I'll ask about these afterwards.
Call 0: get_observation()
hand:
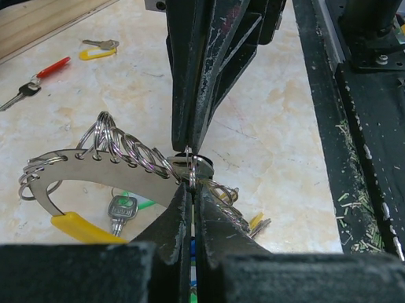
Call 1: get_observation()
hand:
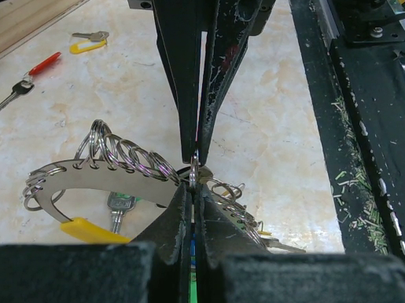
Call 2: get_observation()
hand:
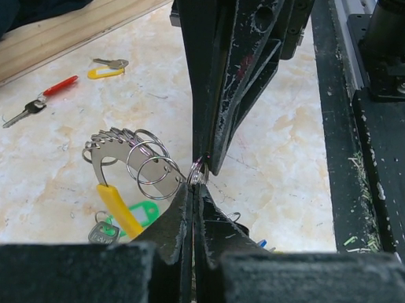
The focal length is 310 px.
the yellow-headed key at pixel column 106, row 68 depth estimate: 0.411 m.
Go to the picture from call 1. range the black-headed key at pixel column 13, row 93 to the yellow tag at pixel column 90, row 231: 0.260 m.
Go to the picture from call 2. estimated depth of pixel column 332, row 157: 0.319 m.
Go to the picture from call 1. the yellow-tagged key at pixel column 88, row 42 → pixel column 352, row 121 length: 0.340 m.
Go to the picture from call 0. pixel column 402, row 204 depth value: 0.266 m.
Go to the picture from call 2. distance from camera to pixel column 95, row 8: 0.440 m.
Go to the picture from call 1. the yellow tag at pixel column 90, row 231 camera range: 0.180 m.
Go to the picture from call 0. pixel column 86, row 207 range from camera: 0.264 m.
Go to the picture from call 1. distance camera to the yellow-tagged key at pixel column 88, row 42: 0.406 m.
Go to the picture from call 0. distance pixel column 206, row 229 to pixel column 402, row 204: 0.245 m.
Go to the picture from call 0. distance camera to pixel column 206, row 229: 0.091 m.
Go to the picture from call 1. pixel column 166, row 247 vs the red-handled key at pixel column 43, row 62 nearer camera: Pixel column 166, row 247.
